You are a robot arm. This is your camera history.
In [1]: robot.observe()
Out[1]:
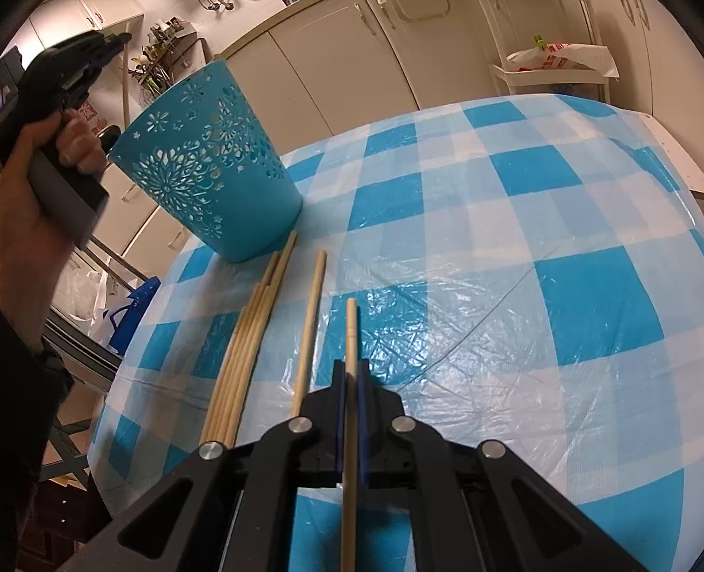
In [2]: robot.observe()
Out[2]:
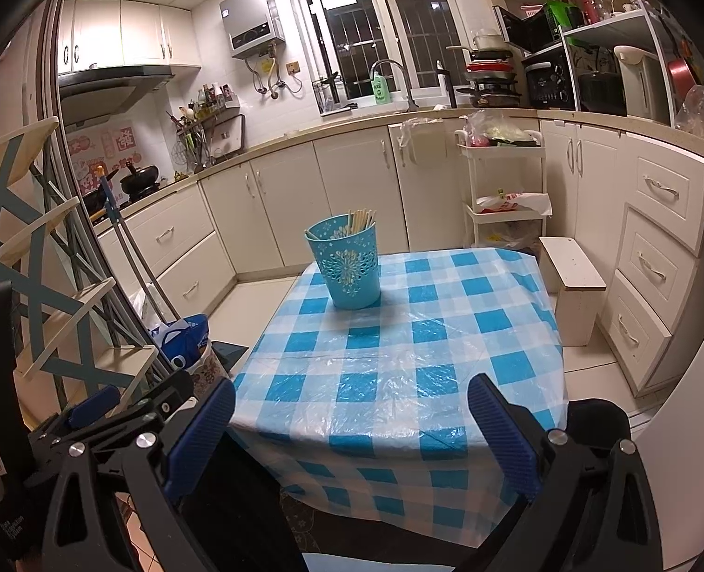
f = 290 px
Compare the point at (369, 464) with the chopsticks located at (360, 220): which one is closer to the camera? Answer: The point at (369, 464)
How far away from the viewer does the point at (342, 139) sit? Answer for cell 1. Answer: 35.1 cm
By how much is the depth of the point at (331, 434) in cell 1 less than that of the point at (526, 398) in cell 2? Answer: 23.4 cm
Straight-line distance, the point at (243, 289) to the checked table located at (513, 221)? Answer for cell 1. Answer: 21.3 cm
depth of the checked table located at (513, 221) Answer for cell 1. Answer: 15.1 cm
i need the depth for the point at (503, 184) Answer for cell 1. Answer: 17.3 cm
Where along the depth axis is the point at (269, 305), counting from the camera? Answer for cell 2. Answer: 149.4 cm
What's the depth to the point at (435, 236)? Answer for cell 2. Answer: 151.5 cm
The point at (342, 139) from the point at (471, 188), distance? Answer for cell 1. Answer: 23.0 cm
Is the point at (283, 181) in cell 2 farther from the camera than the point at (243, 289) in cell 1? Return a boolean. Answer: True
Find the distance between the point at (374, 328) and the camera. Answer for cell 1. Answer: 15.2 cm
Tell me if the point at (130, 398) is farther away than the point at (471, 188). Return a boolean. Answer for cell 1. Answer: True
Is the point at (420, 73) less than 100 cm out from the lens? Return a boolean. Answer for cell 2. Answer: False
